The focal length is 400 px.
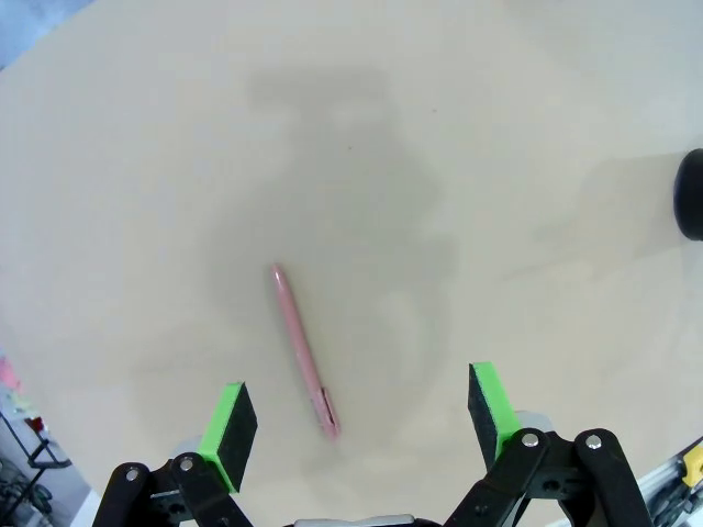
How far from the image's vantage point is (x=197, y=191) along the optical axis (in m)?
0.240

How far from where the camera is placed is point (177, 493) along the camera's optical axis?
0.087 m

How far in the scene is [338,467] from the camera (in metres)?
0.306

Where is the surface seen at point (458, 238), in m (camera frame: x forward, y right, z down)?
(0.255, 0.070, -0.022)

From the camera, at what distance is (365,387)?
0.284 m

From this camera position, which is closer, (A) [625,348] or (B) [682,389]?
(A) [625,348]

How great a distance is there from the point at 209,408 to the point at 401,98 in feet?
0.865

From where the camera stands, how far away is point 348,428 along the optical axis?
295mm

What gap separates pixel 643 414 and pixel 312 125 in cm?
40.8

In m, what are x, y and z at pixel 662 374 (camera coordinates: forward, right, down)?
(0.301, 0.308, 0.101)

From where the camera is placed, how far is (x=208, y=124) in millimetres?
228

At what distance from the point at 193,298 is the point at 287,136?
12.5cm

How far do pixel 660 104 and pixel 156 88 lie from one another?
0.373 meters

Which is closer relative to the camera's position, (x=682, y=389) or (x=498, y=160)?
(x=498, y=160)

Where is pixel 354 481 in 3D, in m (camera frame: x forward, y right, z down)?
(0.312, 0.002, 0.180)

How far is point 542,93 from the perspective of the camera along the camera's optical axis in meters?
0.228

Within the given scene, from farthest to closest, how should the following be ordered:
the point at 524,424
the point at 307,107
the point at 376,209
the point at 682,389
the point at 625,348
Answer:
the point at 682,389 > the point at 625,348 > the point at 376,209 > the point at 307,107 > the point at 524,424

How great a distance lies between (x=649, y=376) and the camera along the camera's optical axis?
0.982 ft

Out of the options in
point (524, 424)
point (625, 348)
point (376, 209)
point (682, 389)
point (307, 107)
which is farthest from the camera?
point (682, 389)

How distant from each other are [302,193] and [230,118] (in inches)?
2.65

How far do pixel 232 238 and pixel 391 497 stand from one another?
263 mm

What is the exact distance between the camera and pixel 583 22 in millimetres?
211

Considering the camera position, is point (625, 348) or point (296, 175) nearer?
point (296, 175)
